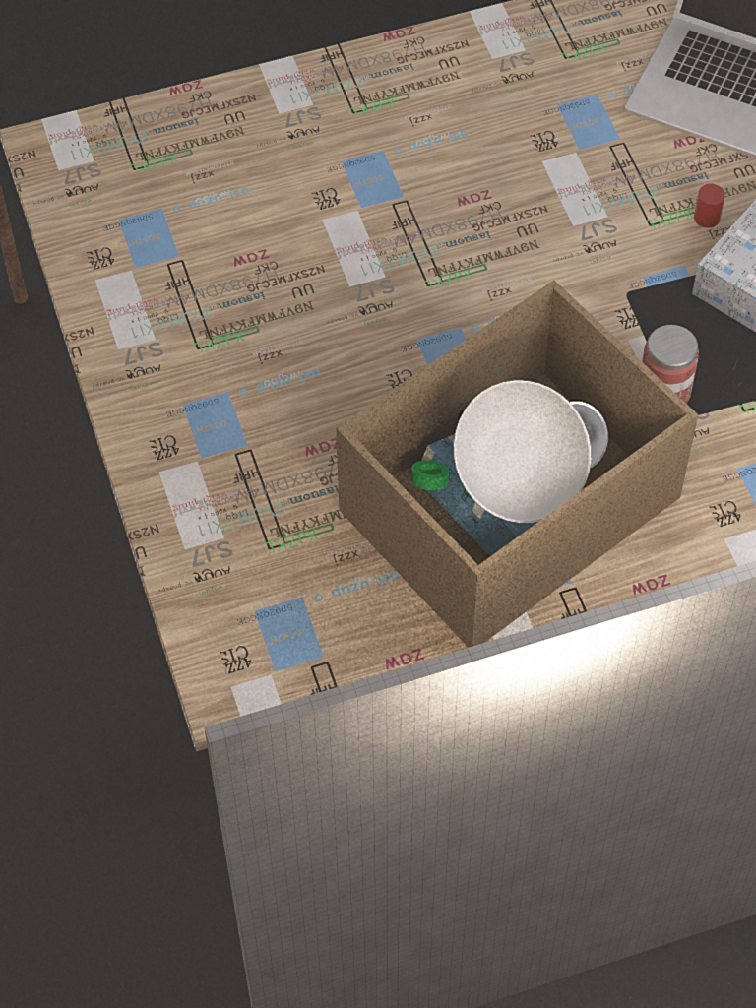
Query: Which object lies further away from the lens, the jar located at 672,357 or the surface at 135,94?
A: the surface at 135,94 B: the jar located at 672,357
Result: A
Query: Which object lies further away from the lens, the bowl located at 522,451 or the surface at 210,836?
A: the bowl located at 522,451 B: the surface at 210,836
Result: B
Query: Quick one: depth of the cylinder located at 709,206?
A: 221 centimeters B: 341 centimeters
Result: B
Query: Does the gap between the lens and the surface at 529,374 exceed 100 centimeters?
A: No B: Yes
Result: B
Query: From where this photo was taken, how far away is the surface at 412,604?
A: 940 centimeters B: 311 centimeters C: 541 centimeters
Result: B
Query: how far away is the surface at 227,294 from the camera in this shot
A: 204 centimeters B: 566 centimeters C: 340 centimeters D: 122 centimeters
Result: C
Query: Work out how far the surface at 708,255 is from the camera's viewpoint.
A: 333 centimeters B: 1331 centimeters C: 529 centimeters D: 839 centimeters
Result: A
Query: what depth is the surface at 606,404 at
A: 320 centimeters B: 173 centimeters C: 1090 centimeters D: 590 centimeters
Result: A
